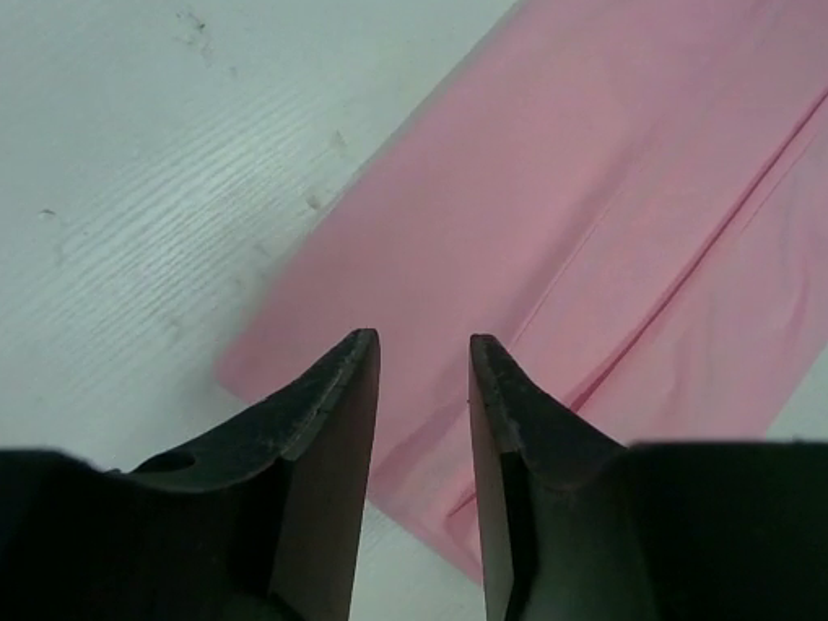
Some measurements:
**In this image, how far are the gripper's fingertips from the cloth at column 654, row 191? Use a full sentence.**
Distance from the claw tips to the cloth at column 654, row 191 is estimated at 21.3cm.

